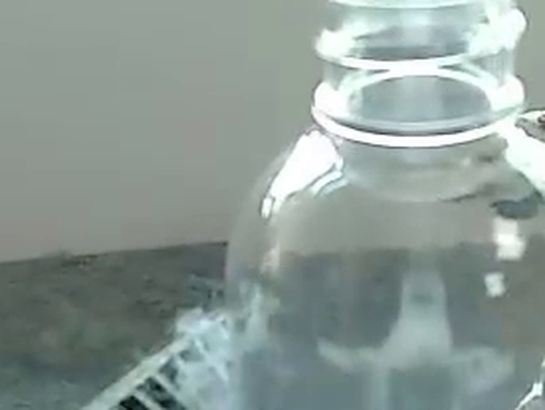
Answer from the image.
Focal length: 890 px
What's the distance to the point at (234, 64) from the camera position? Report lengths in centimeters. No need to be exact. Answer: approximately 45 centimeters
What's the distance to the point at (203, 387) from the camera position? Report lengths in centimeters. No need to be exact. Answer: approximately 11 centimeters
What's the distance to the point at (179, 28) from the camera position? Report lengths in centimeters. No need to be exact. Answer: approximately 44 centimeters
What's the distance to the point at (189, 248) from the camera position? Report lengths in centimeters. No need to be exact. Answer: approximately 48 centimeters
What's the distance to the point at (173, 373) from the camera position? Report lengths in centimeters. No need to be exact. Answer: approximately 11 centimeters
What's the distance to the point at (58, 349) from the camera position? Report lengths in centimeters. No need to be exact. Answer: approximately 40 centimeters
